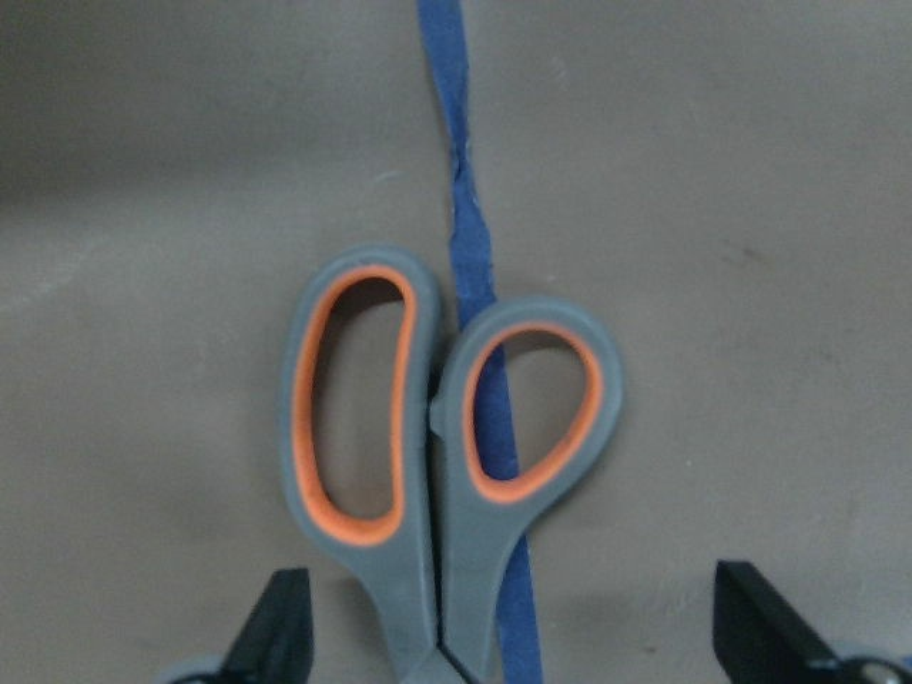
> Determine whether the handle at (x=385, y=549) is within 69 mm of the end-effector fingertips. (yes/no)
yes
> alignment move for the scissors at (x=482, y=512) in mm? Roughly is fine.
left: 6 mm / up: 19 mm
